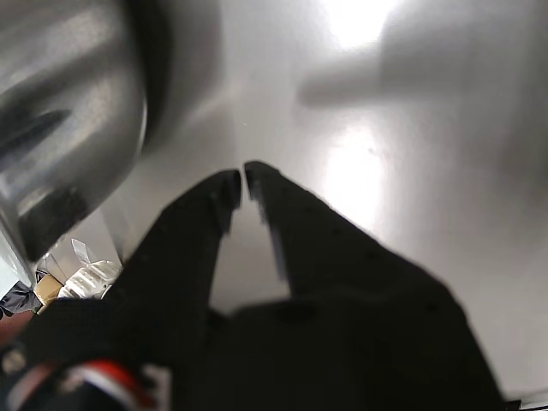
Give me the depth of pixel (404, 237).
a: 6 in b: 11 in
a: 6 in
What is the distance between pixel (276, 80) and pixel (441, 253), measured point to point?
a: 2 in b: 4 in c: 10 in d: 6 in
b: 4 in
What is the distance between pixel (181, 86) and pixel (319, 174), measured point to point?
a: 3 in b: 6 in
a: 3 in
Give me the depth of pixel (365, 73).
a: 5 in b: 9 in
a: 5 in
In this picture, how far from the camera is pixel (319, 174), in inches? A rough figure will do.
6 in
